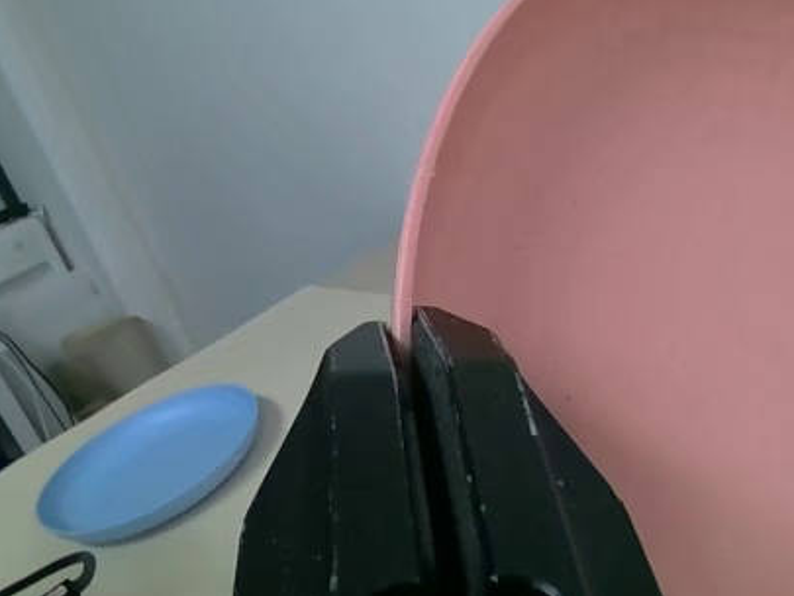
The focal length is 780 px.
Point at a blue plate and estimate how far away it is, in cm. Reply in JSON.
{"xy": [198, 432], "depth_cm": 69.1}
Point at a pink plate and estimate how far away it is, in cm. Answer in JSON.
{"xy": [691, 185], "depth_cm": 13.6}
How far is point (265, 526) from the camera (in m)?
0.066
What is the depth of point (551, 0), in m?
0.118
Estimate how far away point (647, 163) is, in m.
0.134
